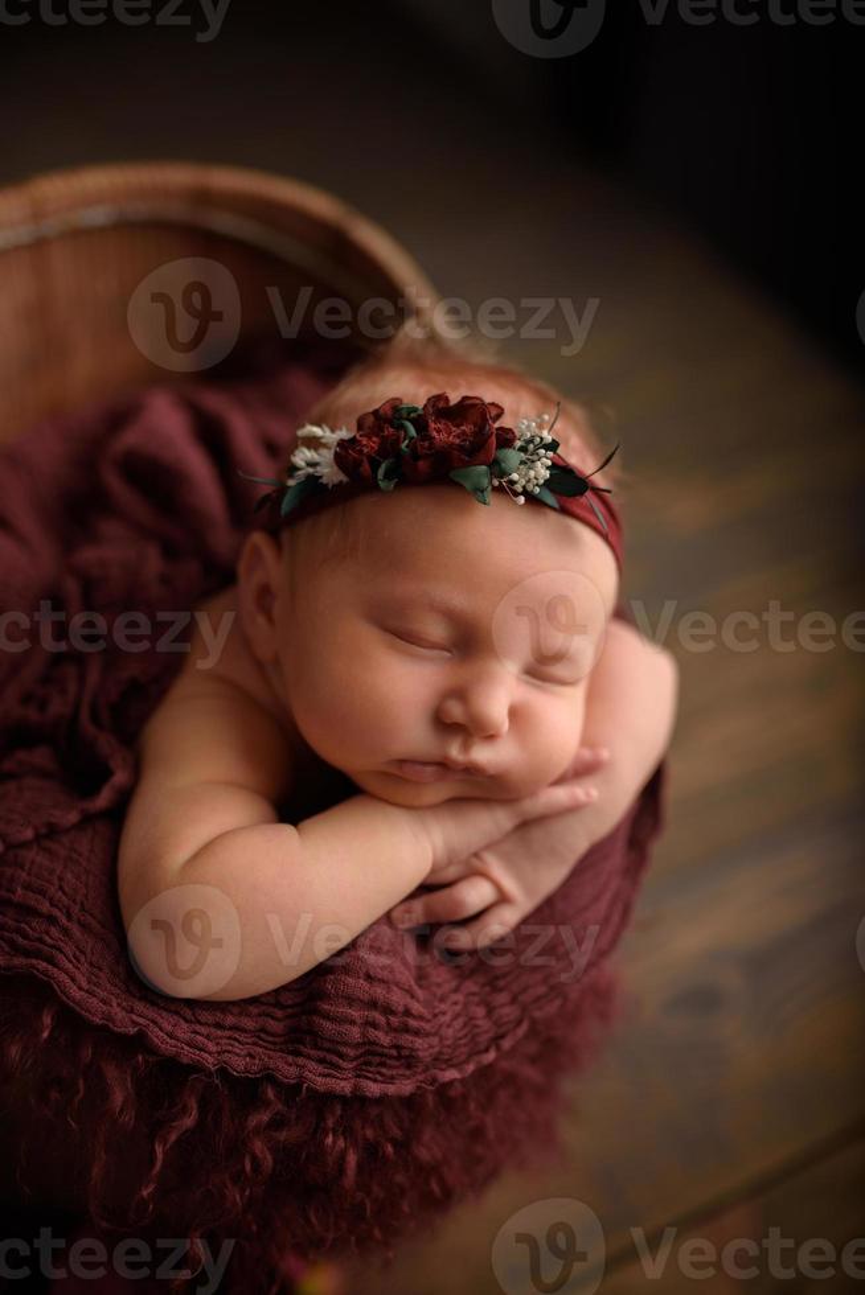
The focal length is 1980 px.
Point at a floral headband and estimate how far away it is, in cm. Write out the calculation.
Pixel: (439, 459)
Opposite edges: (238, 469), (603, 467)
Span in the image = sqrt((603 - 238)^2 + (469 - 467)^2) = 365 px
Physical span ≈ 9.9 cm
Depth = focal length * physical span / span in the image = 1980 * 9.9 / 365 = 53.7 cm
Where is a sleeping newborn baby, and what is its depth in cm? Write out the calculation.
Pixel: (393, 690)
Opposite edges: (218, 997), (557, 399)
Span in the image = sqrt((557 - 218)^2 + (997 - 399)^2) = 687 px
Physical span ≈ 19.0 cm
Depth = focal length * physical span / span in the image = 1980 * 19.0 / 687 = 54.8 cm
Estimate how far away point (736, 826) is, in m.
0.780
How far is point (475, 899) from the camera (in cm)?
55.9
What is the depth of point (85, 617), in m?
0.633
